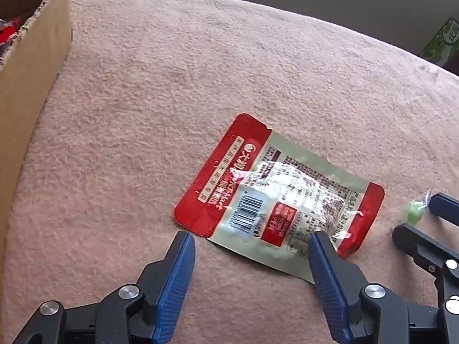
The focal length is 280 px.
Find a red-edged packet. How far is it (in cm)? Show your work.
Position in the image: (261, 194)
Endpoints: (204, 164), (358, 247)
Apparent size = sqrt((358 - 204)^2 + (247 - 164)^2) = 175 px
Physical size: about 9.9 cm
Depth = focal length * physical size / apparent size = 280 * 9.9 / 175 = 15.8 cm
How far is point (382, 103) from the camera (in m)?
0.236
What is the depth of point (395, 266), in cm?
15.5
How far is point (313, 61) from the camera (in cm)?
23.0
